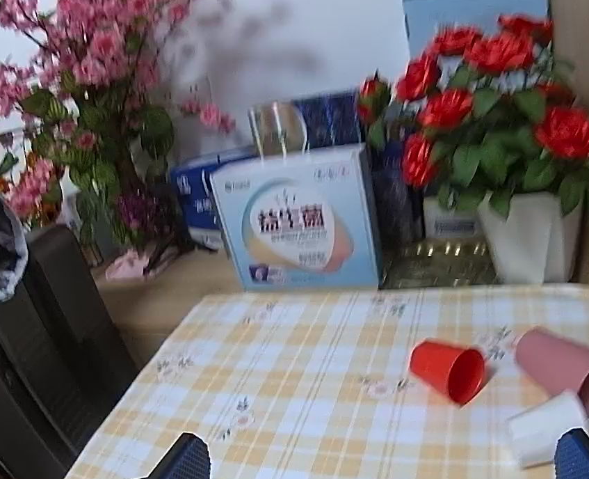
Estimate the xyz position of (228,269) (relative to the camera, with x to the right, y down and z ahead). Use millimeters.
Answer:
(-148, 63, 950)

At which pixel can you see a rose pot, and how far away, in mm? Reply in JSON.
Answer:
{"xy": [529, 246], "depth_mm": 531}

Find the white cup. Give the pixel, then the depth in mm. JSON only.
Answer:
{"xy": [546, 430], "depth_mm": 292}

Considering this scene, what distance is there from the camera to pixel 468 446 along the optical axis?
1.153 ft

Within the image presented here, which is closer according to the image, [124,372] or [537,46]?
[537,46]

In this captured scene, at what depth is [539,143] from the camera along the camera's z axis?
414 mm

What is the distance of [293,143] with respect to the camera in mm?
794

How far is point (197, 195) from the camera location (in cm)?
102.5

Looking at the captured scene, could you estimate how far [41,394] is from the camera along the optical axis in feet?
2.085

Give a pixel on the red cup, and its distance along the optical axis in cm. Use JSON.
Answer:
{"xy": [449, 371], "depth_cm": 38.4}

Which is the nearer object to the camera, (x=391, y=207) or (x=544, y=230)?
(x=544, y=230)

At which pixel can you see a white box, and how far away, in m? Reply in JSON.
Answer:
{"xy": [300, 228], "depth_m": 0.735}

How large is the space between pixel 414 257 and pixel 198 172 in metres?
0.536

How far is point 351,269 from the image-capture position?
736mm

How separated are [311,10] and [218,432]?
2.697 feet

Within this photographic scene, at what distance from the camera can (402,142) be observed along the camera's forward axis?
0.747 metres

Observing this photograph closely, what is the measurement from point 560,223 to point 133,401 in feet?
2.096

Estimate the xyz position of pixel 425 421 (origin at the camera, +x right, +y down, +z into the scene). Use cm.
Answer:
(13.1, 18.6, 39.6)

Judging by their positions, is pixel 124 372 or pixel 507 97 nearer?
pixel 507 97

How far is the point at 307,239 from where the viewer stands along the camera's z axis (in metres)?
0.740

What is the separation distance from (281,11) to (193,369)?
751mm

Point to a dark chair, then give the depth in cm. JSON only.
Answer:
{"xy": [35, 336], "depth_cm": 65.0}
